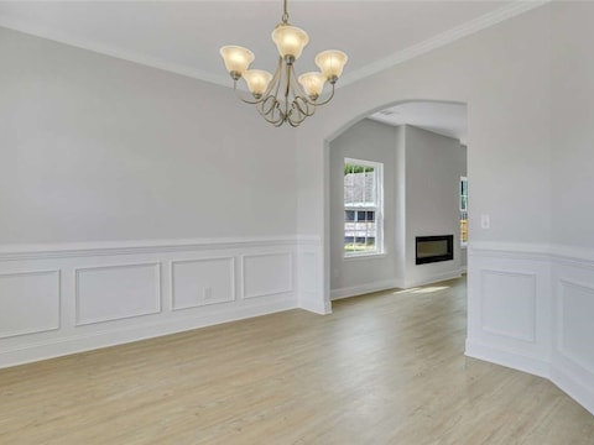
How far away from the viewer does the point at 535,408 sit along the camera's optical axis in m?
2.12

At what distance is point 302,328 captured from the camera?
158 inches

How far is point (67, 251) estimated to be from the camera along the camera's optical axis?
3.52 meters

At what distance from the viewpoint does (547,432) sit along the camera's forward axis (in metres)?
1.88

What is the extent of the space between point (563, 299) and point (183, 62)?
4.14 meters

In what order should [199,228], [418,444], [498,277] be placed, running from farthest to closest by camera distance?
[199,228]
[498,277]
[418,444]

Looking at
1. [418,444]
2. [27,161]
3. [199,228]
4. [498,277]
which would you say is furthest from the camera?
[199,228]

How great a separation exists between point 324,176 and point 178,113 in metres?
1.82

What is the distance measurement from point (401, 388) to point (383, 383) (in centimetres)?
15

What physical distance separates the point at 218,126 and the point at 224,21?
4.68ft

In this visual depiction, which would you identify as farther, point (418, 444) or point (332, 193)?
point (332, 193)

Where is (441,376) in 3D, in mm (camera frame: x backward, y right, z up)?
(-2638, 1110, -1180)

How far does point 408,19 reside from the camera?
291cm

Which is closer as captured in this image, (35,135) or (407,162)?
(35,135)

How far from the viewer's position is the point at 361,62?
3.79m

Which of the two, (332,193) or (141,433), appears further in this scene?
(332,193)

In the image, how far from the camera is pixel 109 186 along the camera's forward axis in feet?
12.2

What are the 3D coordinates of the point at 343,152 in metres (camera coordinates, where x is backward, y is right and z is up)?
(-5.64, 0.76, 1.11)

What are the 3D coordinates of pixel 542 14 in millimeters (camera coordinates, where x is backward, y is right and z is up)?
(-2515, 1853, 1571)

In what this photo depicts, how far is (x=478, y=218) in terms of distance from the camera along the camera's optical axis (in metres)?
2.98

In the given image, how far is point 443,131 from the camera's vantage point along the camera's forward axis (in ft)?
22.1

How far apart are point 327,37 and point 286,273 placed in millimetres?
2913

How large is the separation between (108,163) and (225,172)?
1213 mm
